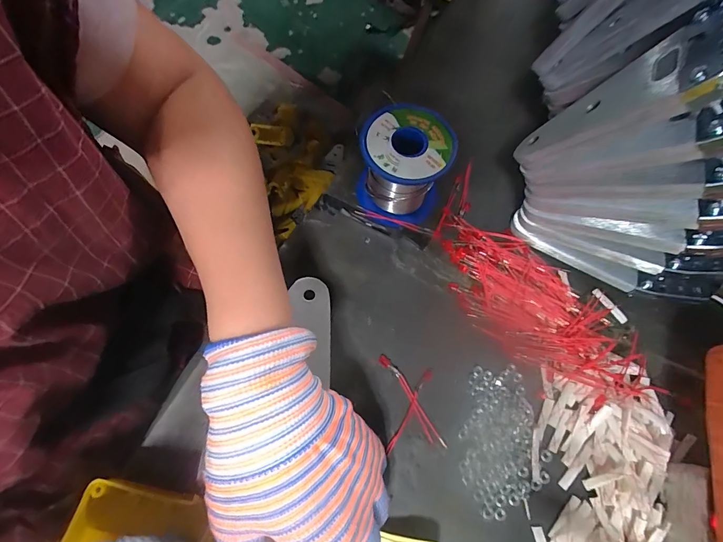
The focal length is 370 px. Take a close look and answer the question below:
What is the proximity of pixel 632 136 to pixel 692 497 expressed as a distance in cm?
20.9

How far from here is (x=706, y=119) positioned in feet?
0.55

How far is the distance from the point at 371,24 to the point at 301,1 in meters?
0.32

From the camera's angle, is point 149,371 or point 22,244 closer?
point 22,244

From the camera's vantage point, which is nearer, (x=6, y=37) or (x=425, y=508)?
(x=6, y=37)

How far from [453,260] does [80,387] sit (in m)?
0.26

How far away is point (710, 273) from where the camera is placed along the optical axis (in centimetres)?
23.9

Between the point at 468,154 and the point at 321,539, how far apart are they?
305 mm

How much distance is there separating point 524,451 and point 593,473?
4.5 cm

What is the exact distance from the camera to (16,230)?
0.563 ft

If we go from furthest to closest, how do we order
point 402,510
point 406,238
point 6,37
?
point 406,238 > point 402,510 > point 6,37

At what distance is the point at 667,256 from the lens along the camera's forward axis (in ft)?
0.78

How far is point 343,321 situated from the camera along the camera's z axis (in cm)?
26.7

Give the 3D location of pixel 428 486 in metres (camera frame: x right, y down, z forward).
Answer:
(0.043, 0.138, 0.236)

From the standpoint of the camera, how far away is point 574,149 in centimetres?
21.1

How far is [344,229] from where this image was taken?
0.30 m

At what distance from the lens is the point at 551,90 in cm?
26.8

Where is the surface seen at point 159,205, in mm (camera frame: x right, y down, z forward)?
(-182, -59, 331)

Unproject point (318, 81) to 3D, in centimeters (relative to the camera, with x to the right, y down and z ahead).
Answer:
(-16.8, -73.0, 142.2)

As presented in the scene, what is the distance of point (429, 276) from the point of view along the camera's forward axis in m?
0.28

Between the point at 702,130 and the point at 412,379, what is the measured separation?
0.20m

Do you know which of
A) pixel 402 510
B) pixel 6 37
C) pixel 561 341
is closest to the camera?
pixel 6 37

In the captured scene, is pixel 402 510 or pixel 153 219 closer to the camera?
pixel 402 510
